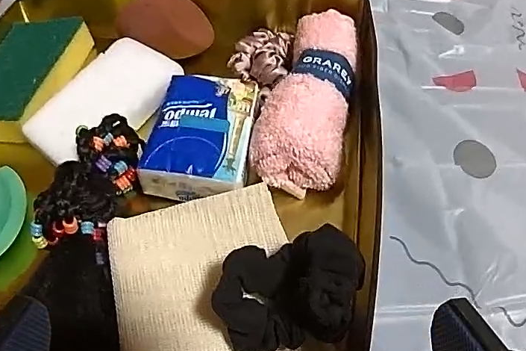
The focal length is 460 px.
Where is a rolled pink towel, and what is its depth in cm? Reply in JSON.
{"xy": [306, 110], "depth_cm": 22.9}
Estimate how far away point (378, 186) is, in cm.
18.6
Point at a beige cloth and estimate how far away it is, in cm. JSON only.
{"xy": [191, 299], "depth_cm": 19.3}
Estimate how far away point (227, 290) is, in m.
0.177
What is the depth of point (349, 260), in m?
0.164
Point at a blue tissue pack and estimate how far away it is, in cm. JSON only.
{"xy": [198, 140], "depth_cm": 23.5}
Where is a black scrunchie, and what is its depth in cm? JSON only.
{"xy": [292, 290], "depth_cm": 17.4}
